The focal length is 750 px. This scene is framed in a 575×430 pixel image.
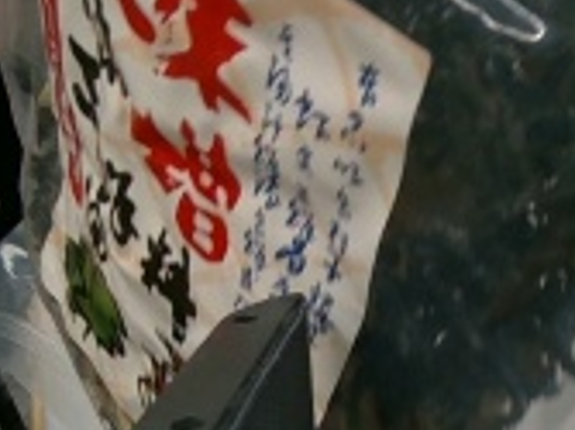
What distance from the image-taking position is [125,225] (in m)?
0.164

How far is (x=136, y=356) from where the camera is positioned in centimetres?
17.6

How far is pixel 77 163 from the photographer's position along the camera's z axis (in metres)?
0.175

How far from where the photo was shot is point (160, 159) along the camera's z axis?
0.150m

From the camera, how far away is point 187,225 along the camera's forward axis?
15.0cm

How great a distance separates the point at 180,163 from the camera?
0.147 meters
